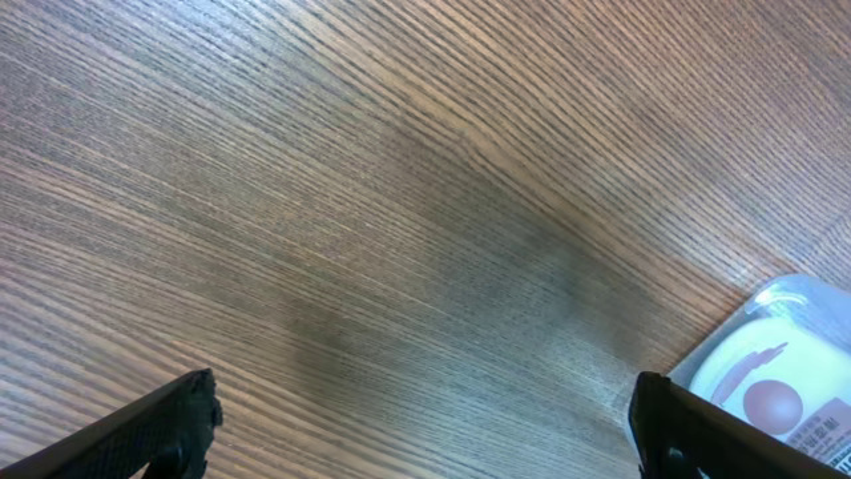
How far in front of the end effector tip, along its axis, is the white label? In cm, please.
6.4 centimeters
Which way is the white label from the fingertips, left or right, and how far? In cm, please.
Right by 15.0 centimeters
